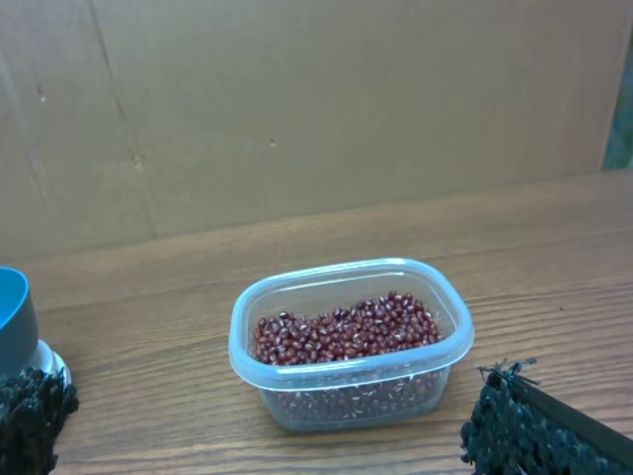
closer to camera (pixel column 251, row 235 vs pixel column 603, row 244) ... Pixel column 603, row 244.
closer to camera (pixel column 288, row 199 vs pixel column 389, row 339) ... Pixel column 389, row 339.
closer to camera (pixel column 53, row 27 vs pixel column 566, row 164) ... Pixel column 53, row 27.
